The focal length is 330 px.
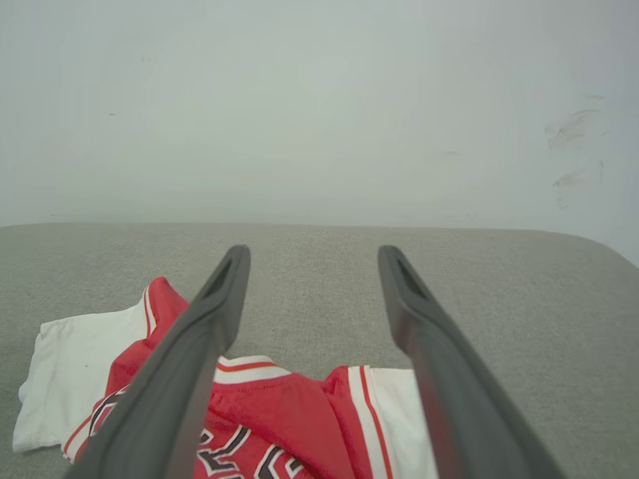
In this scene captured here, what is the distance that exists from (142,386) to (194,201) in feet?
2.25

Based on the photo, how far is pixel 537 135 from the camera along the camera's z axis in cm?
55.6

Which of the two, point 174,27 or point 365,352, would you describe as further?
point 174,27

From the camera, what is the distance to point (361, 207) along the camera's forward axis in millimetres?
660

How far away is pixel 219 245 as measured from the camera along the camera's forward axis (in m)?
0.46

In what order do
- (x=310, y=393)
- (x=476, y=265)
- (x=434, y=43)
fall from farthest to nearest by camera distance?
(x=434, y=43) > (x=476, y=265) > (x=310, y=393)

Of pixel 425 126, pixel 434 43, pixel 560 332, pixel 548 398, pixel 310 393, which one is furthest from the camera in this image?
pixel 425 126

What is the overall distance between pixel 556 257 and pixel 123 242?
1.990 feet

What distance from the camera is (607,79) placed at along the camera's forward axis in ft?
1.65

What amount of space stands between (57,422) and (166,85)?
0.55m

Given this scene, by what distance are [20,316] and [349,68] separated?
1.858ft

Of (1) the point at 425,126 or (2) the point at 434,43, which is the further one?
(1) the point at 425,126

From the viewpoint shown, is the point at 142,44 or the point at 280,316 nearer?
the point at 280,316

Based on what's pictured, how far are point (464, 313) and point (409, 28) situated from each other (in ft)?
1.44

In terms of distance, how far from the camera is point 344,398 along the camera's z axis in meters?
0.23

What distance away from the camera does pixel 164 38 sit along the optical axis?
541 millimetres

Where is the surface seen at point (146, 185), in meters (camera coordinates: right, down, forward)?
(-0.376, -0.116, 0.688)

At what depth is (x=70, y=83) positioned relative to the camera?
0.59 m

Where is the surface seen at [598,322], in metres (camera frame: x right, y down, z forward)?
(0.272, 0.081, 0.314)

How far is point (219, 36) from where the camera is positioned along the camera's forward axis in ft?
1.75

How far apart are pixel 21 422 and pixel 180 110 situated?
53.2 centimetres

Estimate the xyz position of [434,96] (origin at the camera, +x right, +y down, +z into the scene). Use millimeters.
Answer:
(193, -240, 545)

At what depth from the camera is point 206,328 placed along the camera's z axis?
0.08 meters
